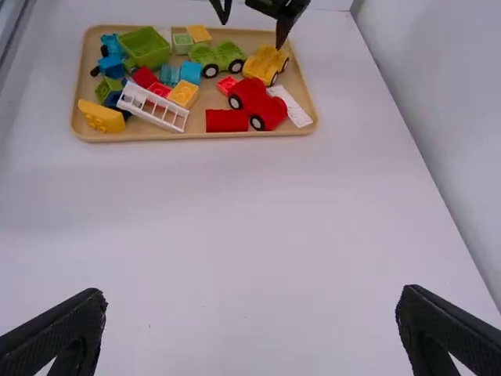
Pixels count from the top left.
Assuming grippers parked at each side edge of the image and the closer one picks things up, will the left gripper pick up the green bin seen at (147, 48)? yes
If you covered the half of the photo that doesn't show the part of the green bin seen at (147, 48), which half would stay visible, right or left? left
